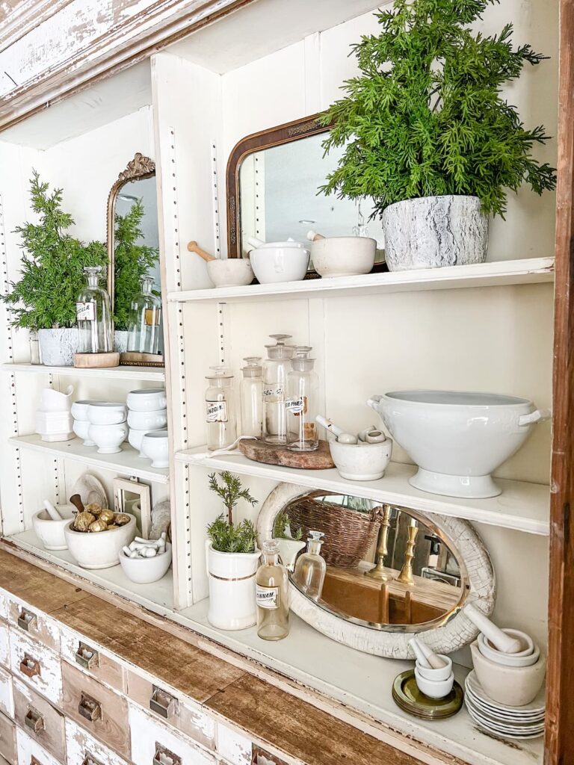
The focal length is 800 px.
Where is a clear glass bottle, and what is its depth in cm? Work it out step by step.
Position in the image: (276, 390)
Edge pixels: (273, 444), (279, 335)
Apparent size = √((279 - 273)² + (444 - 335)²) = 109 px
Physical size ≈ 27.4 cm
Distance = focal length · physical size / apparent size = 800 · 27.4 / 109 = 201.1 cm
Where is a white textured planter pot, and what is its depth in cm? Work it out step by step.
Position in the image: (435, 232)
Edge pixels: (385, 237), (487, 227)
Apparent size = √((487 - 385)² + (237 - 227)²) = 102 px
Physical size ≈ 19.9 cm
Distance = focal length · physical size / apparent size = 800 · 19.9 / 102 = 156.1 cm
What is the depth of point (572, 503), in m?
1.403
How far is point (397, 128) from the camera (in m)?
1.547
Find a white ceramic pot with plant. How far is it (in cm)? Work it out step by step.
Position in the image: (231, 559)
Edge pixels: (226, 471), (232, 628)
Apparent size = √((232 - 226)² + (628 - 471)²) = 157 px
Physical size ≈ 39.1 cm
Distance = focal length · physical size / apparent size = 800 · 39.1 / 157 = 199.2 cm
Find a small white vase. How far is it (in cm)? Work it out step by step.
Position in the image: (231, 588)
Edge pixels: (229, 552), (234, 629)
Apparent size = √((234 - 229)² + (629 - 552)²) = 77 px
Physical size ≈ 18.9 cm
Distance = focal length · physical size / apparent size = 800 · 18.9 / 77 = 196.4 cm
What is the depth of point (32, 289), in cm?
250.3
